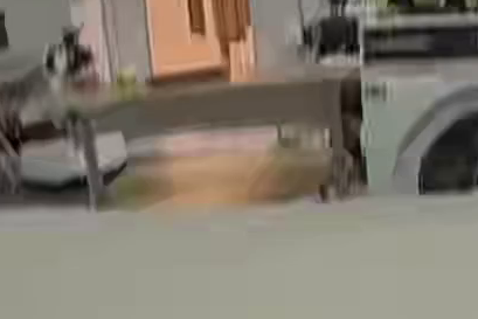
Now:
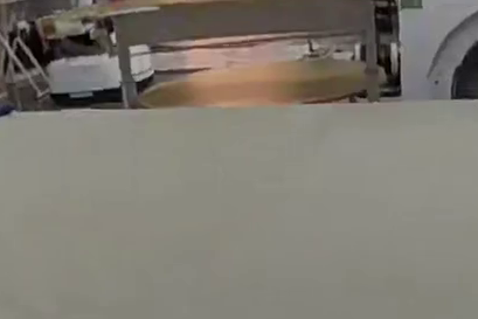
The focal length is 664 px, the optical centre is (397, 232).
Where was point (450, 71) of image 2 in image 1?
[417, 161]
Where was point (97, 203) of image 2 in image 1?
[49, 317]
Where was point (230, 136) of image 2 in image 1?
[190, 239]
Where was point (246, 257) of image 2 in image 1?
out of view
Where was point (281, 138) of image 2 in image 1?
[241, 242]
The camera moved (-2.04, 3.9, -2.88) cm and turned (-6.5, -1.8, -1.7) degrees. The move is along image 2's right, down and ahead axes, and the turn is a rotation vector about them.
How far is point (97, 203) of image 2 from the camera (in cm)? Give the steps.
In image 1: (49, 317)
Lens distortion: too large to triangulate
Estimated depth: about 71.2 cm
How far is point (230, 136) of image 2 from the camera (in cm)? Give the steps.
In image 1: (190, 239)
Lens distortion: too large to triangulate
Estimated depth: about 96.3 cm
